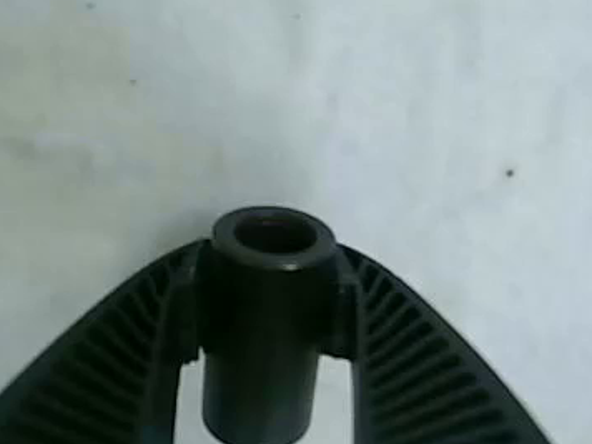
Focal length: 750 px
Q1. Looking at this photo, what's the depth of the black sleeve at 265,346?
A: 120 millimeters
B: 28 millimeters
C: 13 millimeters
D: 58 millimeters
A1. A

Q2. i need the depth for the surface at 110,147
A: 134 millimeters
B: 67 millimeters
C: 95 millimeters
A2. A

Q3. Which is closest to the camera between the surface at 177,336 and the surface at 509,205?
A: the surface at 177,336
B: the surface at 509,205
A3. A

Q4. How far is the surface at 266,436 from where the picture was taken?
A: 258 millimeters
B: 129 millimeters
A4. B

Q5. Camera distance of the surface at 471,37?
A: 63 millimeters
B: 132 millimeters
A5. B

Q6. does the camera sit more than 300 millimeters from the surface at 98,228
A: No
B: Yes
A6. A

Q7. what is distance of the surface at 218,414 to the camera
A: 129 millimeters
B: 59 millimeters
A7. A

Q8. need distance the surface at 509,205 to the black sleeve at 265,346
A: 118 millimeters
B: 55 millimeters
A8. B

